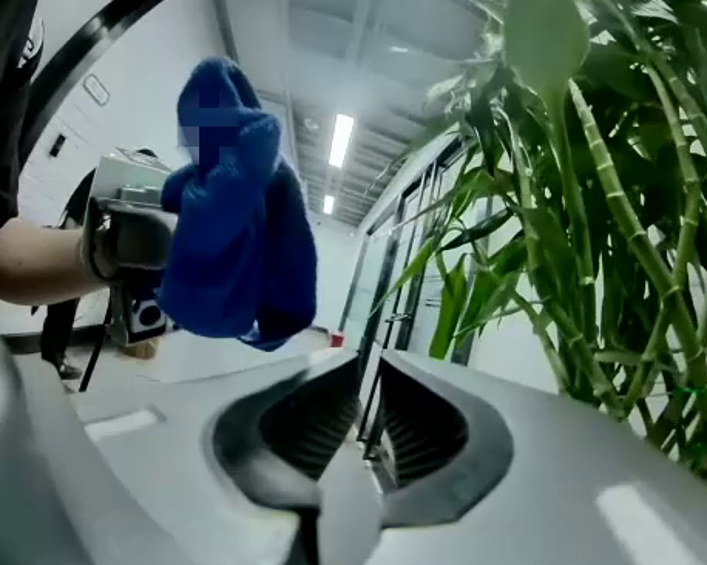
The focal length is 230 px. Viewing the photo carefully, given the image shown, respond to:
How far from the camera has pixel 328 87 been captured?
2096 millimetres

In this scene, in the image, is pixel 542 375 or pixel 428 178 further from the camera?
pixel 428 178

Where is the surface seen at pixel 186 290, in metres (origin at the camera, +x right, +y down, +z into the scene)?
(-0.060, 0.005, 0.075)

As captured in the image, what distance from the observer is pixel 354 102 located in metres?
2.253

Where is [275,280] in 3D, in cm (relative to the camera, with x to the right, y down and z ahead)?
(-3.0, 0.0, 8.9)

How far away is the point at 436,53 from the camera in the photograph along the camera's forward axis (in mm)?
1370

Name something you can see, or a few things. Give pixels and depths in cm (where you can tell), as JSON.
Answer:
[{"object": "cloth", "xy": [240, 230], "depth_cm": 6.5}, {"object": "stalks", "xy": [632, 227]}]

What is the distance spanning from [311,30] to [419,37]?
1040mm

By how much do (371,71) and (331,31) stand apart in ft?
1.890

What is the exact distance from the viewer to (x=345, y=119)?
7.408 feet

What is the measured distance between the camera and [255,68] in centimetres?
169.9

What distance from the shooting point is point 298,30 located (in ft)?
4.626

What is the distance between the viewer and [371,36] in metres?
1.364

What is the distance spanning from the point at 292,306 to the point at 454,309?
322mm

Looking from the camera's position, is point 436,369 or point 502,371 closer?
point 436,369

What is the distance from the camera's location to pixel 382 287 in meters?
2.618

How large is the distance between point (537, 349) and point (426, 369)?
2.547ft
